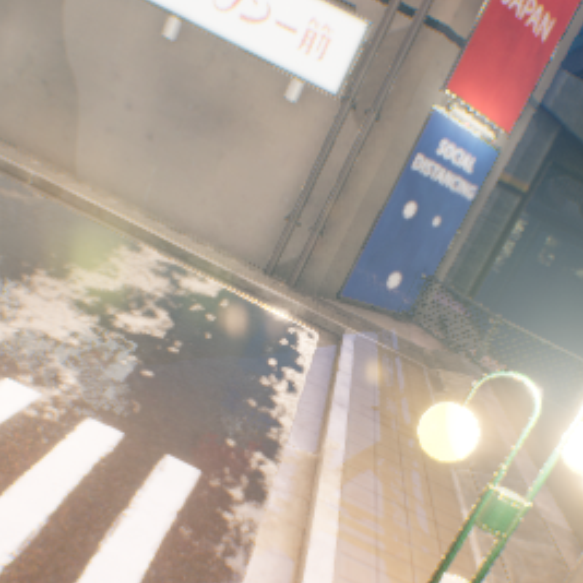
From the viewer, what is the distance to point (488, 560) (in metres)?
3.34

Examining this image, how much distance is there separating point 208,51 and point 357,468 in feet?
32.8

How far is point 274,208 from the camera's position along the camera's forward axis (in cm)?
1472

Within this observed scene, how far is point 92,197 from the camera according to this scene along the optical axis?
13.9 metres

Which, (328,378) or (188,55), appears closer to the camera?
(328,378)

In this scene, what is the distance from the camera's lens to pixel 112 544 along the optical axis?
4.66m

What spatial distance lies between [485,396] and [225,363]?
533cm

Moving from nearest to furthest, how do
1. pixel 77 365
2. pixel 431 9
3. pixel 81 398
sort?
pixel 81 398
pixel 77 365
pixel 431 9

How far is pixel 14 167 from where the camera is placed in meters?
13.5

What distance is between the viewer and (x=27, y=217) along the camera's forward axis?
11310mm

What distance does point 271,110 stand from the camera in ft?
47.3

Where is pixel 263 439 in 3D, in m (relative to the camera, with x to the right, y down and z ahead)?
(-0.30, 1.61, 7.35)

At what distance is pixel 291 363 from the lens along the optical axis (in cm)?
1035

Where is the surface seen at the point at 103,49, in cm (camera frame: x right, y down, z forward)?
(-374, -478, 1460)

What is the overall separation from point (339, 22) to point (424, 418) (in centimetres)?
1197

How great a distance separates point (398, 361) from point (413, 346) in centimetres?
208

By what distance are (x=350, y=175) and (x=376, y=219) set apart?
112cm

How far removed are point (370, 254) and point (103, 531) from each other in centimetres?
1115

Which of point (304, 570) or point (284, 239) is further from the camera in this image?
point (284, 239)

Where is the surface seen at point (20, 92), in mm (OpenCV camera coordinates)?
(-5525, -3993, 14925)

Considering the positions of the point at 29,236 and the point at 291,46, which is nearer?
the point at 29,236

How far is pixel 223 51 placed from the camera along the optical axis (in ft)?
47.1

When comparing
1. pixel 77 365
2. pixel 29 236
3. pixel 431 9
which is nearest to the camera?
pixel 77 365
